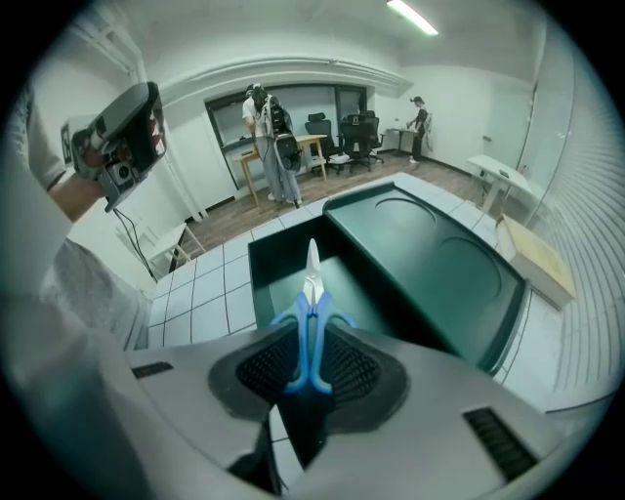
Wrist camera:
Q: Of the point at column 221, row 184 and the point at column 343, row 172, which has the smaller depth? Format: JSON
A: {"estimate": "point at column 221, row 184"}
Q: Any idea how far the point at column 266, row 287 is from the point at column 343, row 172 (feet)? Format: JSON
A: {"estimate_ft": 10.4}
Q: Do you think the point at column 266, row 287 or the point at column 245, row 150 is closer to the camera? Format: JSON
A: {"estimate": "point at column 266, row 287"}
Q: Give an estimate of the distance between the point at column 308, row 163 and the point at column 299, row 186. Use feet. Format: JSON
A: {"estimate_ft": 2.4}
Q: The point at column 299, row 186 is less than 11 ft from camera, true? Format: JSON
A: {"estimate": true}
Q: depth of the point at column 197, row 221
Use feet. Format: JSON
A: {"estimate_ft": 7.2}
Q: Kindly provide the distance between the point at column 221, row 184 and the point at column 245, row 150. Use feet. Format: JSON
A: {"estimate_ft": 2.7}
